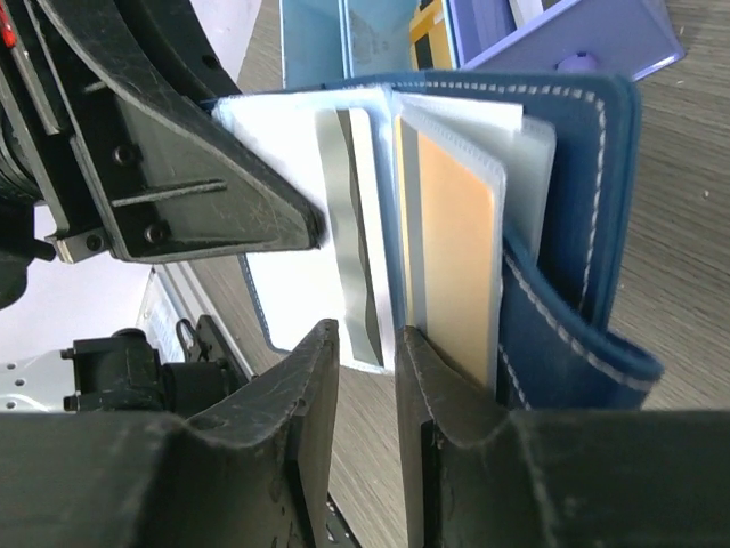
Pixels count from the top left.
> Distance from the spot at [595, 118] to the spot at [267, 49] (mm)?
514
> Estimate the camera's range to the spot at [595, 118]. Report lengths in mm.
93
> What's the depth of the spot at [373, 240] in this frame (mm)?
145
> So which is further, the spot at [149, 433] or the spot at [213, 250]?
spot at [213, 250]
